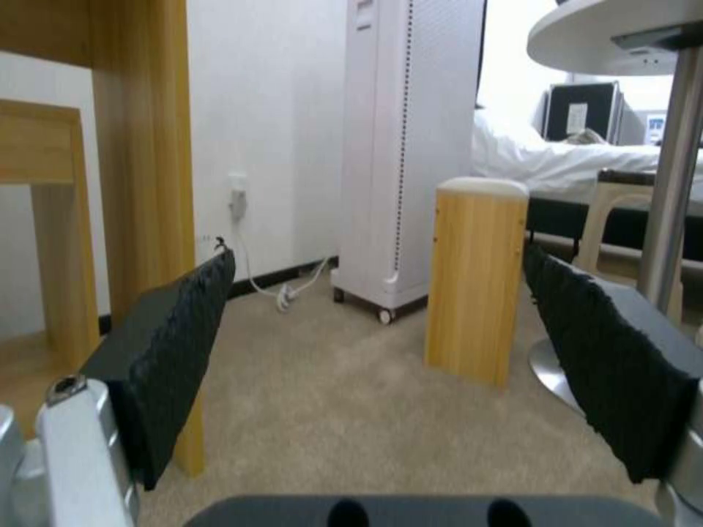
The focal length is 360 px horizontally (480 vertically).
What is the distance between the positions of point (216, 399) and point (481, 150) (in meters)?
1.80

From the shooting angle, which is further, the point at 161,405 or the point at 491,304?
the point at 491,304

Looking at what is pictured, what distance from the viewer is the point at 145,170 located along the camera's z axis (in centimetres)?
61.5

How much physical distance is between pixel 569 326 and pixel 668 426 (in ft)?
0.10

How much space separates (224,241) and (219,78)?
449 millimetres

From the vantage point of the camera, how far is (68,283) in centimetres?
66.7

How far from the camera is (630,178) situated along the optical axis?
136.8 cm

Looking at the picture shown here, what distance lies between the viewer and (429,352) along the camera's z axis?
1036mm

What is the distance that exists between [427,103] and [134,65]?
0.90 meters

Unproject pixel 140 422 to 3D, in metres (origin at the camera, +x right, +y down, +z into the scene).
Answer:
(-0.041, 0.023, 0.068)

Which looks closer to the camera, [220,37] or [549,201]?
[220,37]

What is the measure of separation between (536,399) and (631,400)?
96.0 centimetres

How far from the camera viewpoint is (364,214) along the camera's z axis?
1.27 meters

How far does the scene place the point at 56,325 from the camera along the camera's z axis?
0.78m

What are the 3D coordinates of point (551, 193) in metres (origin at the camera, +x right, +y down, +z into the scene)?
(1.045, -0.278, 1.861)

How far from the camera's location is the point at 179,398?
0.271 feet

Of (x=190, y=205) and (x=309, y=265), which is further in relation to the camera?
(x=309, y=265)

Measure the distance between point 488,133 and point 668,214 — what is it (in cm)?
125.0

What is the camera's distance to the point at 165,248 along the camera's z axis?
0.60 meters

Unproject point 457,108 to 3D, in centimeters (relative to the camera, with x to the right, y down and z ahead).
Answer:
(39.9, -44.7, 135.5)

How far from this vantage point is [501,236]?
35.57 inches

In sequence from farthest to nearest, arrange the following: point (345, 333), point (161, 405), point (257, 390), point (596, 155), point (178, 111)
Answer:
point (596, 155) > point (345, 333) > point (257, 390) > point (178, 111) > point (161, 405)

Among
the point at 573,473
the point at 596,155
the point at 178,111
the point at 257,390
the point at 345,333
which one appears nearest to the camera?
the point at 178,111
